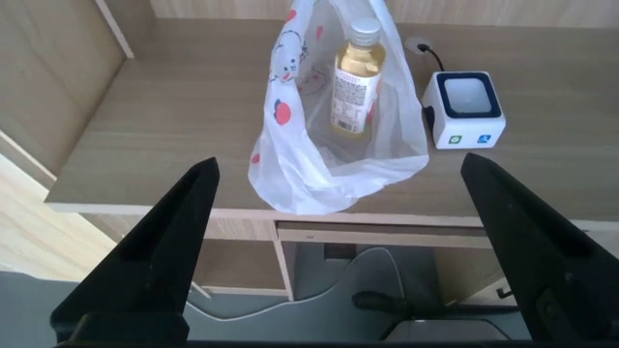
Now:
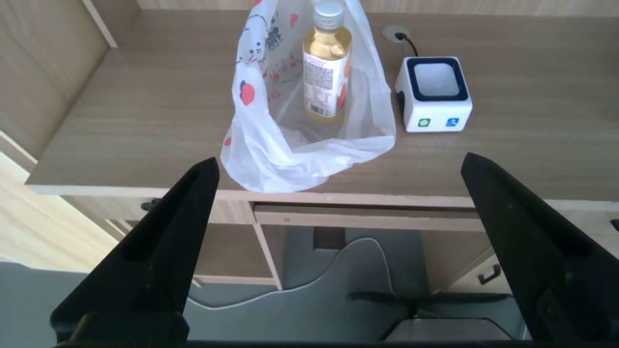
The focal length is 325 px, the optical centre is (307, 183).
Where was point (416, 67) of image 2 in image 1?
[446, 82]
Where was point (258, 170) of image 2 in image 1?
[291, 191]
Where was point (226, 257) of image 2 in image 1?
[238, 268]
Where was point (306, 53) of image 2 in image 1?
[337, 69]
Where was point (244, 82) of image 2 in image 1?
[279, 101]
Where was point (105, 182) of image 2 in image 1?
[128, 200]
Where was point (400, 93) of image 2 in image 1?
[429, 108]
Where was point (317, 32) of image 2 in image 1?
[351, 48]
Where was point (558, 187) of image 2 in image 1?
[596, 207]
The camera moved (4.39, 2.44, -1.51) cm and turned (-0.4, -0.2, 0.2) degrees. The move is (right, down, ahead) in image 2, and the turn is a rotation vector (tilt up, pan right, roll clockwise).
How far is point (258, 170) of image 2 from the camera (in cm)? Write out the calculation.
Same point in image 1: (291, 191)
Lens distortion: small
With the camera's turn undone = (291, 191) rotated by (0.4, 0.2, -0.2) degrees = (292, 189)
Disparity in x = 292 - 258 = 34 px
Pixels from centre = 292 - 307 = -15 px
Depth = (focal length × move right - pixels from centre × move ahead) / disparity = (325 × 4.39 - (-15) × (-1.51)) / 34 = (1426.75 - 22.65) / 34 = 1404.1 / 34 = 41.3 cm
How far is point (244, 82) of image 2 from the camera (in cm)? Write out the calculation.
Same point in image 1: (279, 101)
Lens distortion: small
With the camera's turn undone = (279, 101) rotated by (0.4, 0.2, -0.2) degrees = (280, 99)
Disparity in x = 280 - 244 = 36 px
Pixels from centre = 280 - 307 = -27 px
Depth = (focal length × move right - pixels from centre × move ahead) / disparity = (325 × 4.39 - (-27) × (-1.51)) / 36 = (1426.75 - 40.77) / 36 = 1385.98 / 36 = 38.5 cm
